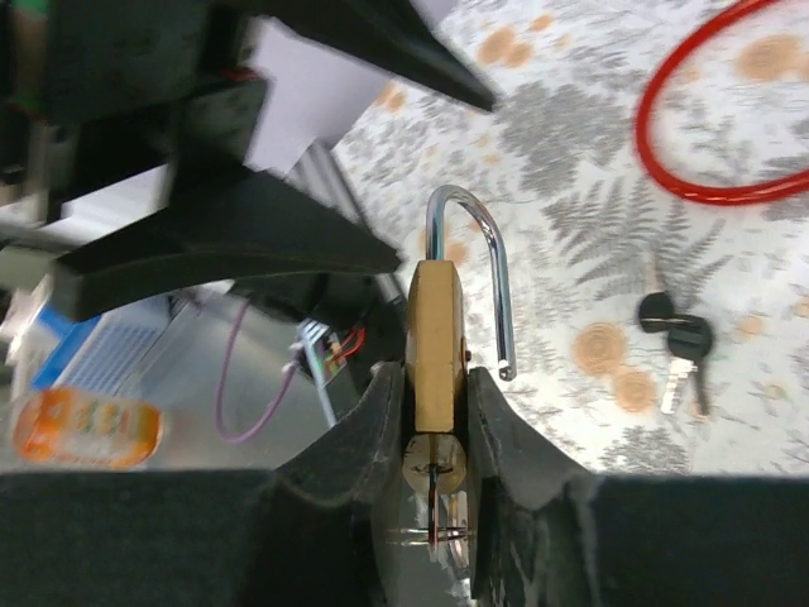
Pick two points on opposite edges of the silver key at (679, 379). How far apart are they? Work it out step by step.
Physical size ≈ 3.6 cm
Opposite edges: (671, 414), (684, 360)
Apparent size = √((684 − 671)² + (414 − 360)²) = 56 px
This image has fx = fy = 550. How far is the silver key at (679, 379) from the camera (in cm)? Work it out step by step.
Depth = focal length × physical size / apparent size = 550 × 3.6 / 56 = 35.4 cm
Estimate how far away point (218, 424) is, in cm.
66.6
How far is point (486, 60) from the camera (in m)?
0.580
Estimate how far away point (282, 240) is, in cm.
20.0
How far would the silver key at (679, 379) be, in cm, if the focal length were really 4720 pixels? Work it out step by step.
Depth = focal length × physical size / apparent size = 4720 × 3.6 / 56 = 303.4 cm
